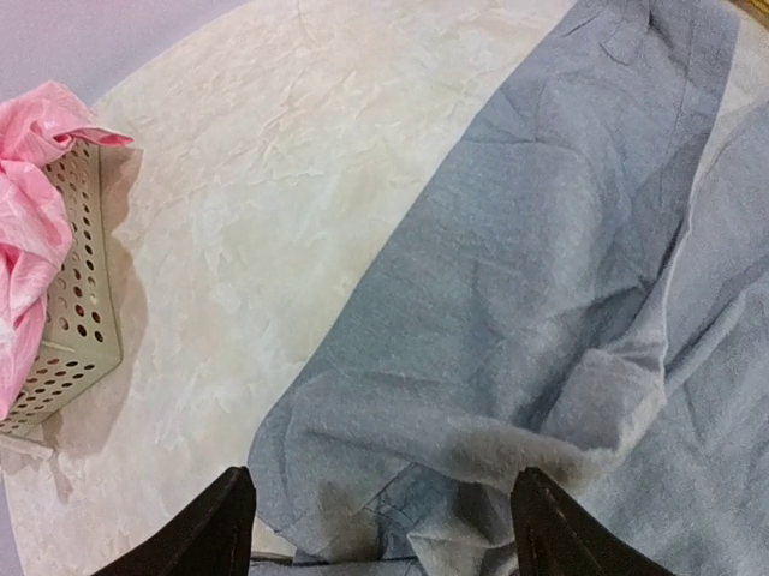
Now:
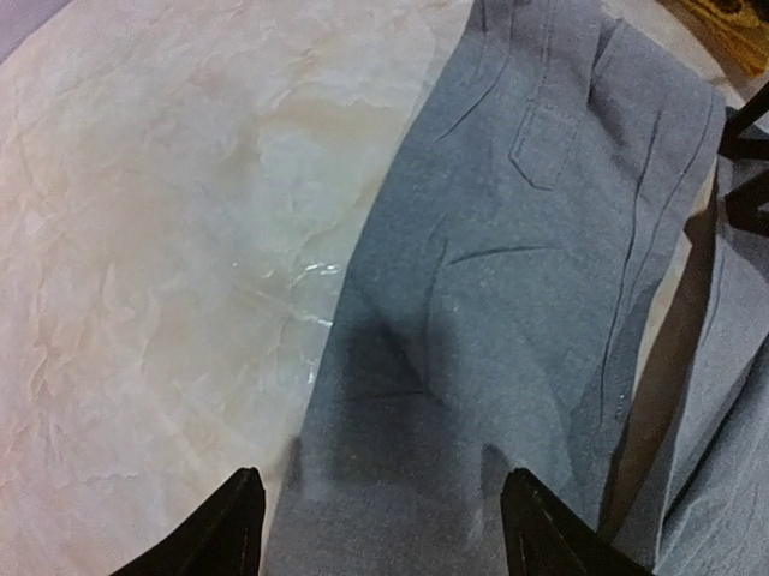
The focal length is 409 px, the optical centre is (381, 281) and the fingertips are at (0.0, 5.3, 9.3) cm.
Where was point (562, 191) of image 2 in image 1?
[635, 69]
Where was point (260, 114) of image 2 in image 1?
[461, 21]
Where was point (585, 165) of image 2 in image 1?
[650, 59]
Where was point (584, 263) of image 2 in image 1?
[648, 109]
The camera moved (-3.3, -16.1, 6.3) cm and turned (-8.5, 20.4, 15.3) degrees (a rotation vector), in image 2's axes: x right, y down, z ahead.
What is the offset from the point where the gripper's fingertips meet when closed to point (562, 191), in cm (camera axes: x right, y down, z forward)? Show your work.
In image 1: (635, 69)
Lens distortion: too large to triangulate
Depth ~ 15.4 cm
Right of the camera ~ 7.4 cm
Down from the camera ~ -3.7 cm
Offset = (right, down, depth) - fingertips = (7.4, -3.7, 15.4) - (0.0, 5.3, 9.3) = (7.4, -9.0, 6.1) cm
Between the fingers? no
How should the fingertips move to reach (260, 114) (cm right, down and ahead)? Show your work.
In image 1: (461, 21)
Lens distortion: too large to triangulate
Depth ~ 16.8 cm
Right of the camera ~ -5.5 cm
Down from the camera ~ -7.5 cm
Offset = (right, down, depth) - fingertips = (-5.5, -7.5, 16.8) - (0.0, 5.3, 9.3) = (-5.5, -12.8, 7.5) cm
Between the fingers? no
